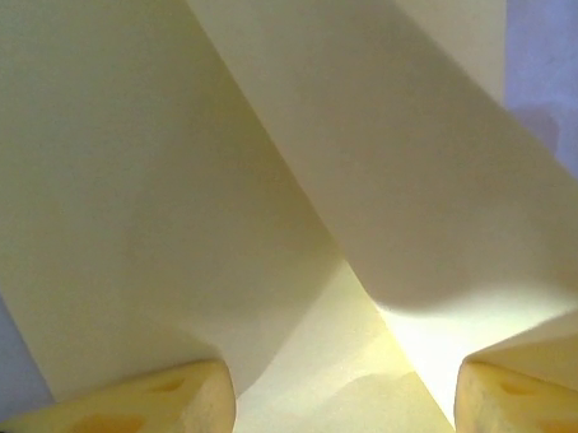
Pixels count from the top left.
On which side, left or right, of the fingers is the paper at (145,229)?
left
